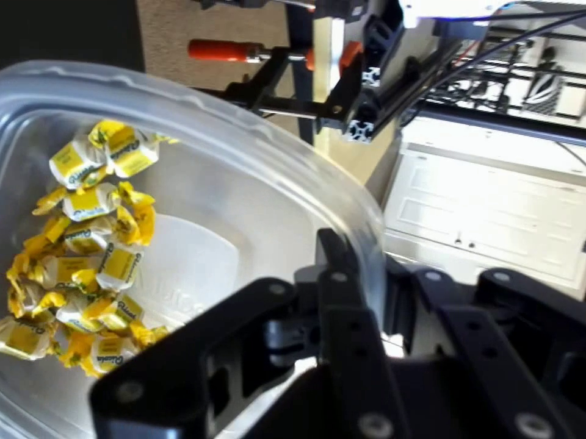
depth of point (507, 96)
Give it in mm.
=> Point (507, 96) sits about 3154 mm away.
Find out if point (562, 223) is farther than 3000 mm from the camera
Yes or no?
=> Yes
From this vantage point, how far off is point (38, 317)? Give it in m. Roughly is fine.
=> Somewhere near 0.20 m.
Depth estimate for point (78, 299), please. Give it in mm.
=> Close to 196 mm.
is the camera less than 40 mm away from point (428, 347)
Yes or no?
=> No
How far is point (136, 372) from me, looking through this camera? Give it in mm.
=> Estimated at 88 mm.
